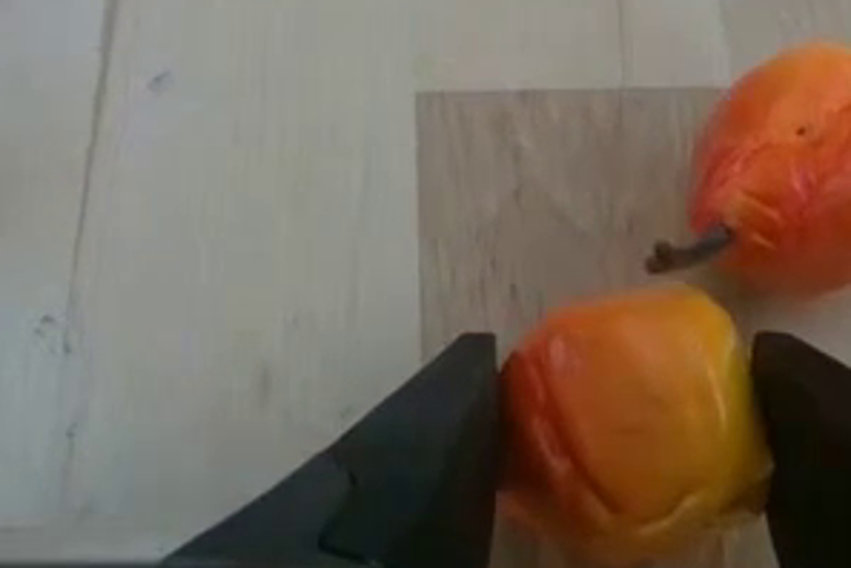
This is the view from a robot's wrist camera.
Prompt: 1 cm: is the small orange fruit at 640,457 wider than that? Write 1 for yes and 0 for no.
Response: 1

